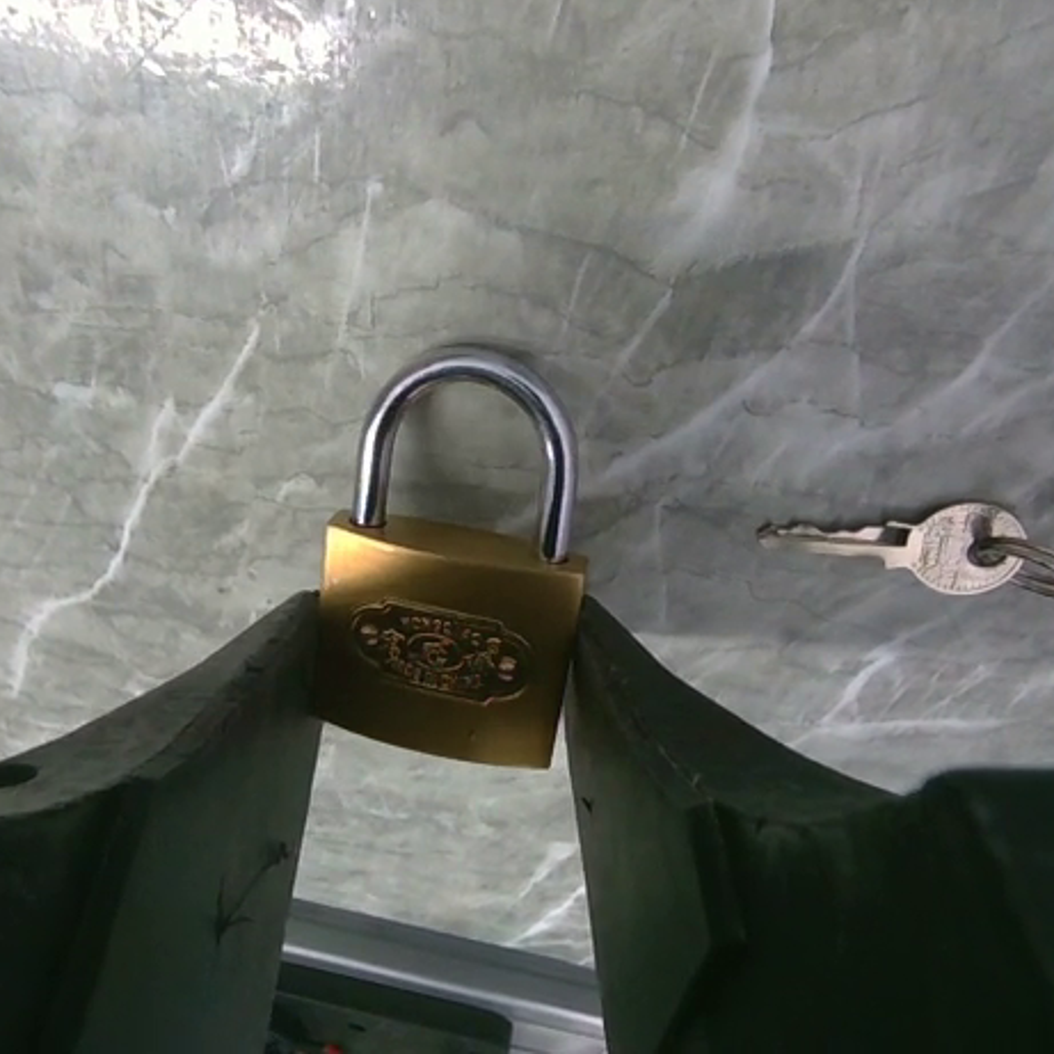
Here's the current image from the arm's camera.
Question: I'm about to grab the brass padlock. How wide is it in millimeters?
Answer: about 37 millimeters

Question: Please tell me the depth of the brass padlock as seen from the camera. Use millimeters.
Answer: about 130 millimeters

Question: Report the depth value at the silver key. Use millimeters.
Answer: about 128 millimeters

